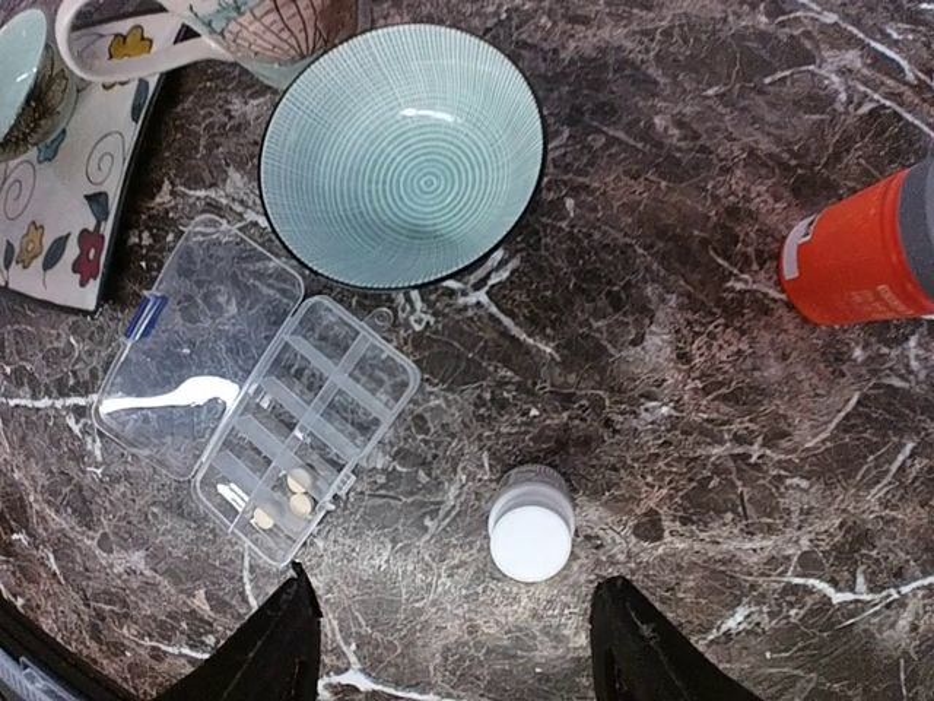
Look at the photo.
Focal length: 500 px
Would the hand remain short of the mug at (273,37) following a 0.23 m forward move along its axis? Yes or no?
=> No.
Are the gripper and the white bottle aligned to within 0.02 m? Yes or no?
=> No.
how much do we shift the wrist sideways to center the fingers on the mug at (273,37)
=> About 0.082 m left.
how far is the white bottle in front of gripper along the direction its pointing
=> The white bottle is 0.059 m ahead.
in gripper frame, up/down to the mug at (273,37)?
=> Looks like 0.135 m up.
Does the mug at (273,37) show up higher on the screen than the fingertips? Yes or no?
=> Yes.
